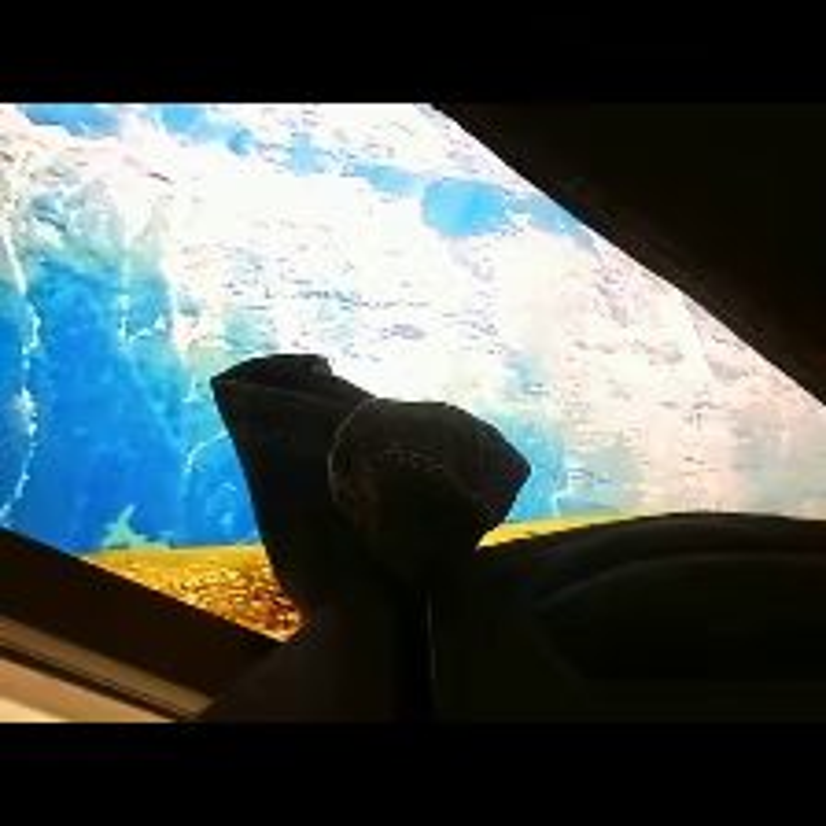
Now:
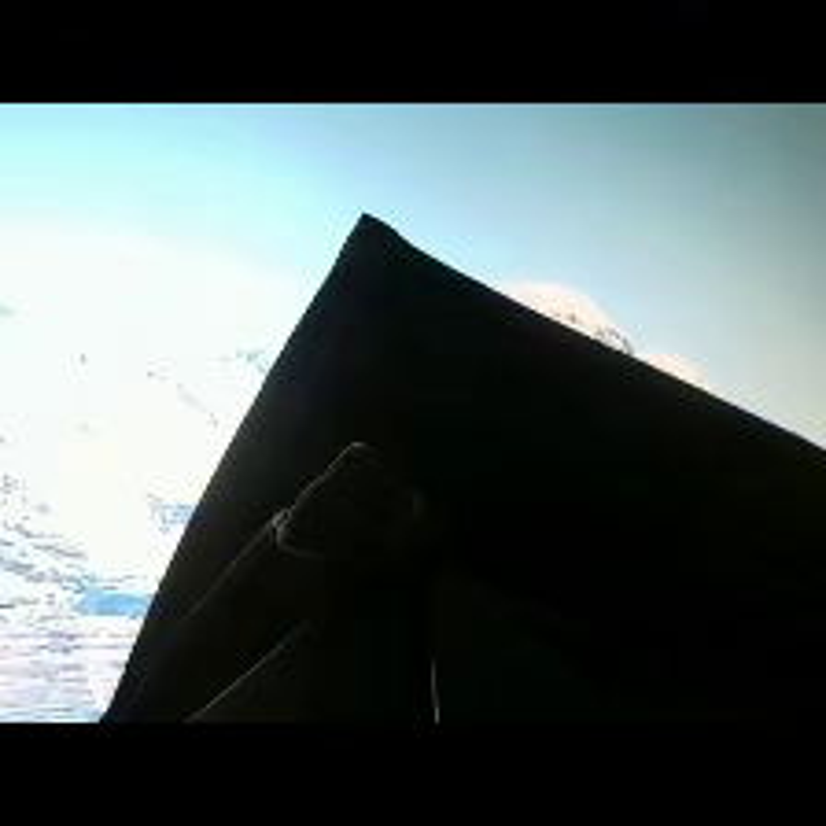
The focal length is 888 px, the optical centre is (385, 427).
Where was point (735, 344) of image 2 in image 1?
out of view
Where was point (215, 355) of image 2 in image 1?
out of view
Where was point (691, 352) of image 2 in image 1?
out of view
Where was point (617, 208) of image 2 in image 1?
out of view
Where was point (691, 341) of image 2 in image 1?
out of view
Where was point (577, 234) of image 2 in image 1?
out of view
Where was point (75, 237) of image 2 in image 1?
out of view
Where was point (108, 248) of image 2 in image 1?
out of view
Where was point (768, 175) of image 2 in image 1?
out of view
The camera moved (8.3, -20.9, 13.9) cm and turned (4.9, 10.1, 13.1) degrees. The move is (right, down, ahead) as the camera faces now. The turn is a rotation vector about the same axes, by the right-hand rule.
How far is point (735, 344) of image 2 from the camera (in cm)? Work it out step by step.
In image 1: out of view, so can't triangulate
Depth by eye ≈ 45.0 cm
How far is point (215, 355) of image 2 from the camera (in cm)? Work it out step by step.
In image 1: out of view, so can't triangulate
Depth by eye ≈ 38.5 cm
